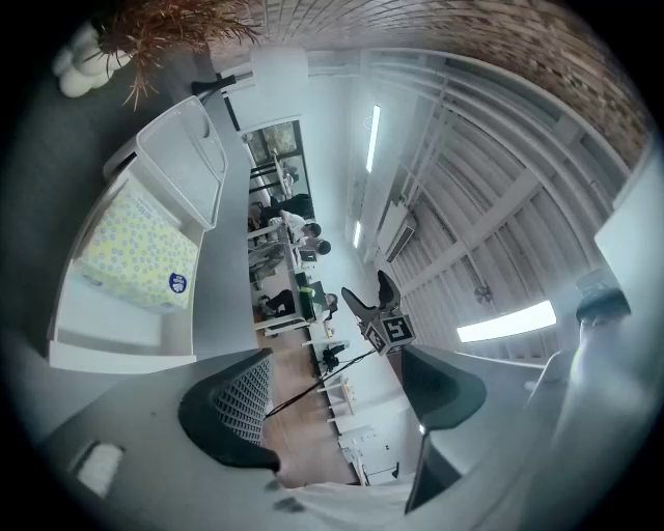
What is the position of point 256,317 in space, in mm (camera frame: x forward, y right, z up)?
(2013, -1079, -714)

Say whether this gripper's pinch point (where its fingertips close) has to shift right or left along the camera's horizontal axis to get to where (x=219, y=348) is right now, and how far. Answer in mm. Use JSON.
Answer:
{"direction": "left", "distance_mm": 250}

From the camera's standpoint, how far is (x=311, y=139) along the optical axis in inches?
106.93

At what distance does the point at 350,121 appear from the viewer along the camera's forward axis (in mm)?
2481

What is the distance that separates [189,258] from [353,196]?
4.153 meters

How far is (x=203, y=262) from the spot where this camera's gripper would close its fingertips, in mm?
359

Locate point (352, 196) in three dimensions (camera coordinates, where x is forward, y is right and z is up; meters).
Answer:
(3.825, 0.470, 1.819)

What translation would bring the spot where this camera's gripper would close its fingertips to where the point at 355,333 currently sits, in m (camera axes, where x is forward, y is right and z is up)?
(3.336, 0.485, -1.483)

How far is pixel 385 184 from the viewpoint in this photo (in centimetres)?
277.2

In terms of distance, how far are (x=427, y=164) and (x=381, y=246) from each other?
1985 mm

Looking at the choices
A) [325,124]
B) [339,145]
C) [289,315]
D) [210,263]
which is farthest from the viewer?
[339,145]

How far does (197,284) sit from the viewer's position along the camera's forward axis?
260 mm

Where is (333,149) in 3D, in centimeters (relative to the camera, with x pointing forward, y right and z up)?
(299.1, -0.9, 258.8)

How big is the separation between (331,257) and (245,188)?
11.765 feet

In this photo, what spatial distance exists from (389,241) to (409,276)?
87.3 cm

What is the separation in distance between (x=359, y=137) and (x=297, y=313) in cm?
325.4

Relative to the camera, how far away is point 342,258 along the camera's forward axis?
4.241 metres

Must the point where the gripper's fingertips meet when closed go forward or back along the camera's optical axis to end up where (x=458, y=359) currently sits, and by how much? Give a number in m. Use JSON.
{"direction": "back", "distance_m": 0.054}

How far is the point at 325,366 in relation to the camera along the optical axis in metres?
3.148

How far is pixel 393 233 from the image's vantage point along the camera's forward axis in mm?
2834

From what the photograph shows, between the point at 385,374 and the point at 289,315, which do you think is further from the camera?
the point at 385,374

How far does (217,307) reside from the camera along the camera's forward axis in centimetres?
30.7

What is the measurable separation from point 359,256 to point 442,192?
107.40 inches

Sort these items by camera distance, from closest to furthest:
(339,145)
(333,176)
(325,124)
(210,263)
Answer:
(210,263)
(325,124)
(339,145)
(333,176)

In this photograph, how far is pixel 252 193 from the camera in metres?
2.953

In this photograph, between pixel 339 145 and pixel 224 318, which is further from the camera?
pixel 339 145

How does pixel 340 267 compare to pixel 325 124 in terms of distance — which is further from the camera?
pixel 340 267
